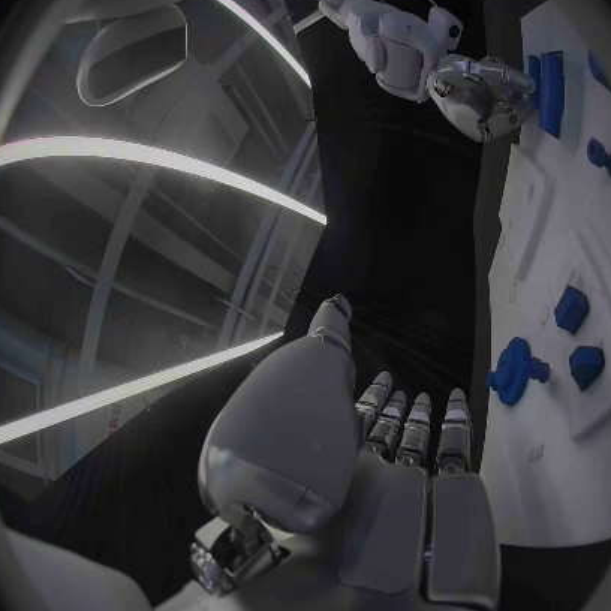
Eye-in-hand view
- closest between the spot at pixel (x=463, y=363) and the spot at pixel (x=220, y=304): The spot at pixel (x=463, y=363).
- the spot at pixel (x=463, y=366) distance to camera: 0.73 m.
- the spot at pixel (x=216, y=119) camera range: 1.92 m.
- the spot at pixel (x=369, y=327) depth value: 1.14 m.
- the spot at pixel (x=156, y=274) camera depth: 1.82 m.
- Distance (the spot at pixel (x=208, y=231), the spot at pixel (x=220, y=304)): 0.71 m.
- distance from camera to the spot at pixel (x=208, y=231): 2.10 m.
